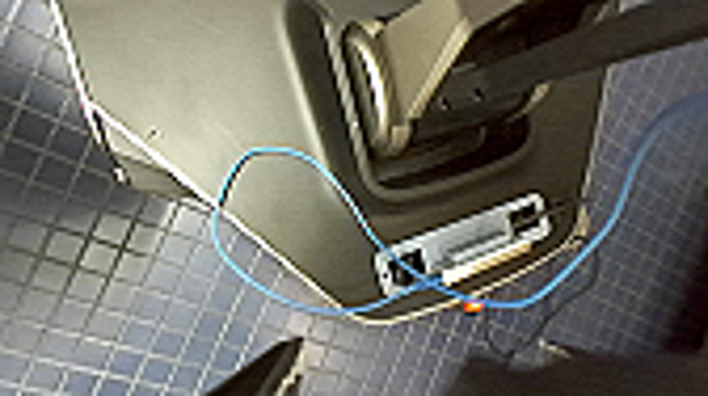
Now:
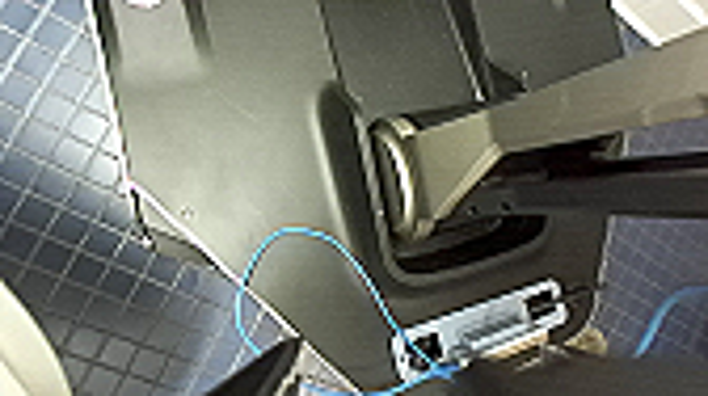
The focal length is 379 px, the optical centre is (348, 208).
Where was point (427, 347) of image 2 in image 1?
[411, 263]
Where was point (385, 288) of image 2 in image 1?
[364, 204]
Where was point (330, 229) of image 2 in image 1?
[304, 146]
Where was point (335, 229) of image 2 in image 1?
[308, 145]
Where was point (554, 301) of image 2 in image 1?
[537, 214]
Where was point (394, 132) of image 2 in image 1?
[364, 34]
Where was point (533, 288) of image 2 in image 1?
[514, 204]
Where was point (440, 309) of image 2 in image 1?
[423, 225]
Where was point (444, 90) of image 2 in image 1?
out of view
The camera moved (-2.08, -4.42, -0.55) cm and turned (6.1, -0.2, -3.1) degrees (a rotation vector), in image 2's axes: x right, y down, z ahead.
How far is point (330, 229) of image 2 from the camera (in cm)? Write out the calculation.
In image 1: (304, 146)
Lens distortion: small
With the camera's turn undone = (304, 146) rotated by (-6.1, 0.2, 3.1) degrees = (308, 185)
Disparity in y = 185 - 229 = -44 px
Pixels from centre = 185 - 208 = -23 px
Depth = (focal length * move down - pixels from centre * move ahead) / disparity = (379 * (-4.42) - (-23) * (-0.55)) / (-44) = (-1675.18 - 12.65) / (-44) = -1687.83 / (-44) = 38.4 cm
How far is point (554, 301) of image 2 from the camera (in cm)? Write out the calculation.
In image 1: (537, 214)
Lens distortion: small
With the camera's turn undone = (537, 214) rotated by (-6.1, 0.2, 3.1) degrees = (539, 265)
Disparity in y = 265 - 301 = -36 px
Pixels from centre = 265 - 208 = 57 px
Depth = (focal length * move down - pixels from centre * move ahead) / disparity = (379 * (-4.42) - 57 * (-0.55)) / (-36) = (-1675.18 - (-31.35)) / (-36) = -1643.83 / (-36) = 45.7 cm
